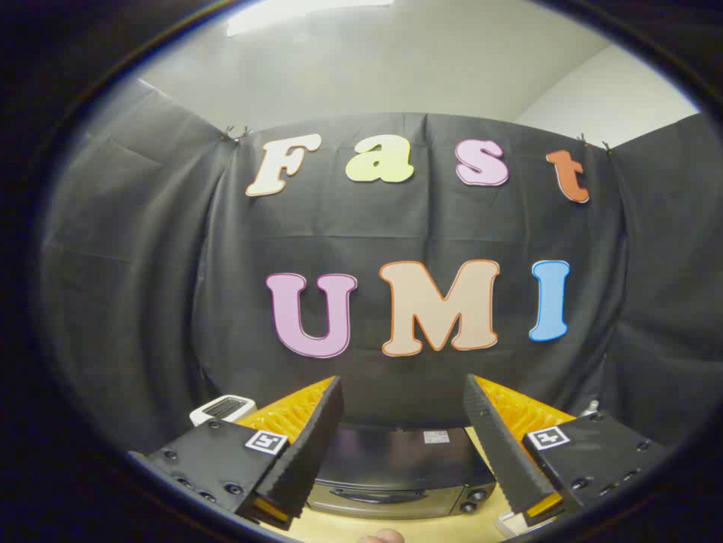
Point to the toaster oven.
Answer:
(401, 472)

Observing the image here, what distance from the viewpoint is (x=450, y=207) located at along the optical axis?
718 millimetres

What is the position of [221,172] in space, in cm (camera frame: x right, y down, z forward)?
(-63.7, -49.2, 87.4)

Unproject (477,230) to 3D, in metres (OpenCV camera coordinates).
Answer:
(0.352, -0.151, 0.695)

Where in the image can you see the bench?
(480, 520)

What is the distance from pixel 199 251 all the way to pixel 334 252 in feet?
1.831

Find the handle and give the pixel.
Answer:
(376, 498)

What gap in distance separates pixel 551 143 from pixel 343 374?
1364mm

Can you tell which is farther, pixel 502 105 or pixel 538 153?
pixel 502 105

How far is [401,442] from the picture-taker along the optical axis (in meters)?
0.511

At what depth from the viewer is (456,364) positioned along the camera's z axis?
2.144 feet

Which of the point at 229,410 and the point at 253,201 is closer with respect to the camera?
the point at 229,410

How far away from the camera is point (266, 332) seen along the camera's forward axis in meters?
0.741

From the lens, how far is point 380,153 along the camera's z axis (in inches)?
31.31

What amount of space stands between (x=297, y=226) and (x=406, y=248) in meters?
0.361

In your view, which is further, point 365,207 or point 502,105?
point 502,105

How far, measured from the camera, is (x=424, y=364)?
66.4 cm

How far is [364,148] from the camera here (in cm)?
81.3

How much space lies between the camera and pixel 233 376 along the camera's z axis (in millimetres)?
741

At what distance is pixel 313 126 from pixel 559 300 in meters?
1.246
